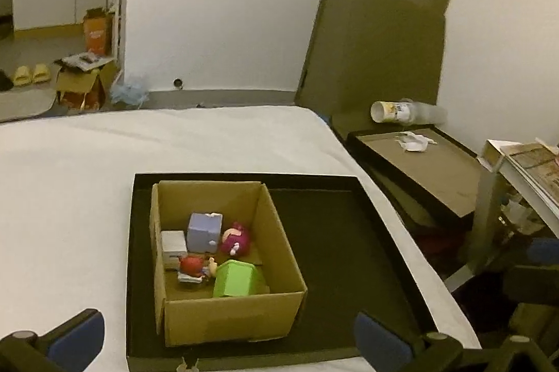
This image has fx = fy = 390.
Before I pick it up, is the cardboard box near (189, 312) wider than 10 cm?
yes
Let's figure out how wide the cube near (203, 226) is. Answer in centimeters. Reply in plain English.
Width-wise, the cube near (203, 226) comes in at 4.7 cm.
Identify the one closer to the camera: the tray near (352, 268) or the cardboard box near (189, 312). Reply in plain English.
Out of the tray near (352, 268) and the cardboard box near (189, 312), closest to the camera is the cardboard box.
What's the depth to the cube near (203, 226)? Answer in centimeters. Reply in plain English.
The distance between the lens and the cube near (203, 226) is 54.3 cm.
